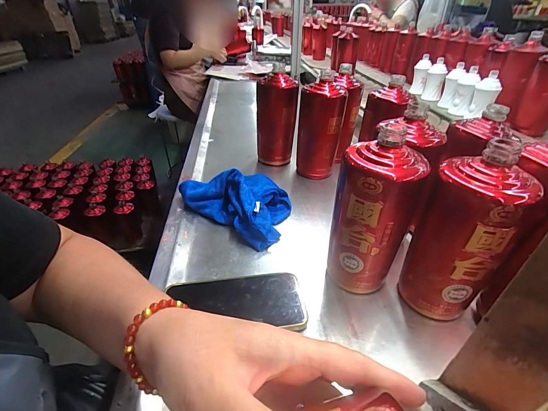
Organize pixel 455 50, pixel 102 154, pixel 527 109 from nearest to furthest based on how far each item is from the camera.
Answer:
pixel 527 109, pixel 455 50, pixel 102 154

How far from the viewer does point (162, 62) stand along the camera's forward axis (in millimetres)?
1374

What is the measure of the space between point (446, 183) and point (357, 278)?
0.141m

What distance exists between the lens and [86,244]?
12.10 inches

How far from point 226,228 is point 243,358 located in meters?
0.313

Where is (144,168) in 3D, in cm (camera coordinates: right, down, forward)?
(-63.0, -18.2, 142.8)

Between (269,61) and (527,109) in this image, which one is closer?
(527,109)

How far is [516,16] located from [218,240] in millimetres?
2684

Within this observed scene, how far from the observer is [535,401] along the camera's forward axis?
0.129 meters

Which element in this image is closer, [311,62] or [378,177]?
[378,177]

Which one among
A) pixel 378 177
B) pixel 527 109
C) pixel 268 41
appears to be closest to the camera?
pixel 378 177

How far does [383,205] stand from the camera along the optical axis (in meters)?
0.281

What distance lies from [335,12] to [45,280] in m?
2.795

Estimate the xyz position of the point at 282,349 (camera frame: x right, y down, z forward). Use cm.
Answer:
(0.4, 7.8, 15.9)

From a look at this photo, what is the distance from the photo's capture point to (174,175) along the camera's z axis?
2.018m

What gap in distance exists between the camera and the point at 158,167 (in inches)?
75.46

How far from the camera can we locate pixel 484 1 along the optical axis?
1089 mm

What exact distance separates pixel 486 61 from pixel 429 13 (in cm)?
66.7

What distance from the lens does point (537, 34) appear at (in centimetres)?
68.6

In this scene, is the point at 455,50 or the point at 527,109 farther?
the point at 455,50

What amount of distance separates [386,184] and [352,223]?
0.190 feet

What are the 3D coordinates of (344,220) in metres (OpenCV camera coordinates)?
(0.076, 0.016, 0.317)

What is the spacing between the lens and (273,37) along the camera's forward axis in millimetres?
2318
